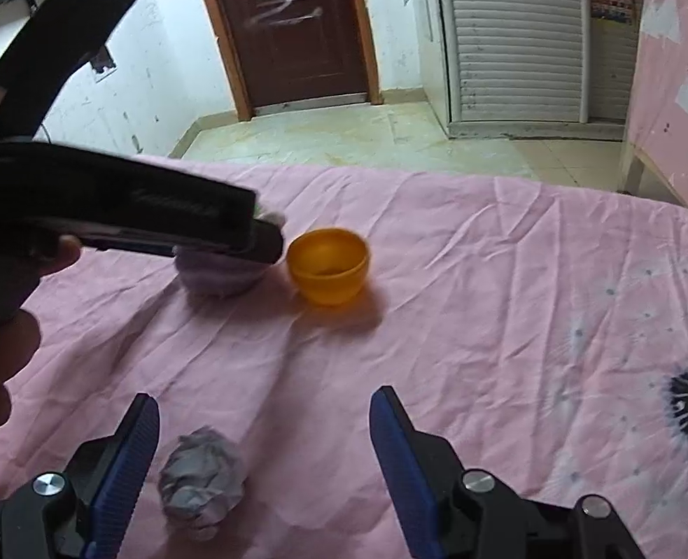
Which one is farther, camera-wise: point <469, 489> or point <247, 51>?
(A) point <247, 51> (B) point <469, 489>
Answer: A
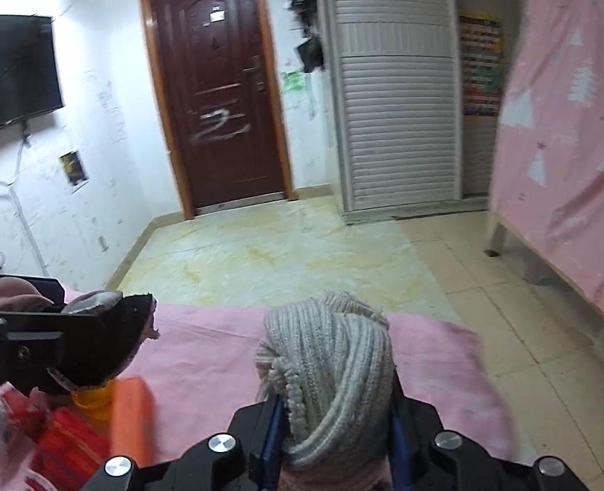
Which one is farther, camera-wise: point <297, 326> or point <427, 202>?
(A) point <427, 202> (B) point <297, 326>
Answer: A
